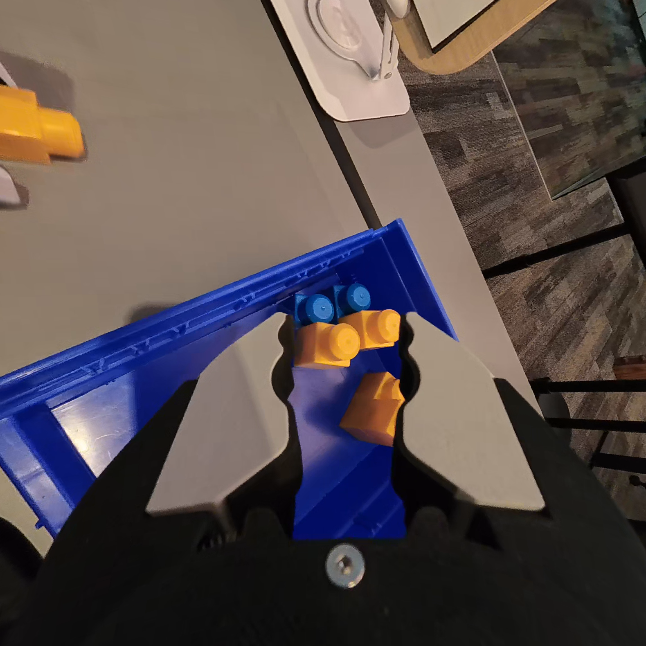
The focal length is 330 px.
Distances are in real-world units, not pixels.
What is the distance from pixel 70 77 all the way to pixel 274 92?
17.7 centimetres

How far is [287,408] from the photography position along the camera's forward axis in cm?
8.4

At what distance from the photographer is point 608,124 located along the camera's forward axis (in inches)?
126.89

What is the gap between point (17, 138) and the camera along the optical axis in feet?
0.745

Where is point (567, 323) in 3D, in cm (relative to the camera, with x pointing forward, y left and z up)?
(204.2, -161.8, -0.6)

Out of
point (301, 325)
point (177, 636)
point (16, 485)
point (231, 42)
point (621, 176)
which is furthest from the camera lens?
point (621, 176)

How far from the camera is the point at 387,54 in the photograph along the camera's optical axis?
387 millimetres

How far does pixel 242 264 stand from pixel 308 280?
62 mm

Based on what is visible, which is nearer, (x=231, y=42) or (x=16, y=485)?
(x=16, y=485)

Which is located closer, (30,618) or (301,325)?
(30,618)

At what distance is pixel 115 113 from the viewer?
0.288 meters

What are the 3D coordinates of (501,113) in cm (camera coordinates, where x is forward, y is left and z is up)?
(211.2, -117.5, 136.0)

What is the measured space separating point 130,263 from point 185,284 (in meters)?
0.041

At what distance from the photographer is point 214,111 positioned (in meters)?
0.329

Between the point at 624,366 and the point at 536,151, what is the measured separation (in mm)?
1668

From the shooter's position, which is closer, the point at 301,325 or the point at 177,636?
the point at 177,636

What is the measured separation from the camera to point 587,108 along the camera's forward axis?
298.6 centimetres

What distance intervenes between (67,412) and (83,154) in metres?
0.190

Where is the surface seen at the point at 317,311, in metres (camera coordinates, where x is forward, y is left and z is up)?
(0.271, 0.003, 0.008)

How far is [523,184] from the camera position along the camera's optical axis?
6.829 ft

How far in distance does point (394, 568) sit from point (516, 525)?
0.083ft

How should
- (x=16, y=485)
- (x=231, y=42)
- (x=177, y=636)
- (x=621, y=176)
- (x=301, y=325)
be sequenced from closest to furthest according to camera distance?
(x=177, y=636) < (x=16, y=485) < (x=301, y=325) < (x=231, y=42) < (x=621, y=176)

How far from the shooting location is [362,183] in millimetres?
405
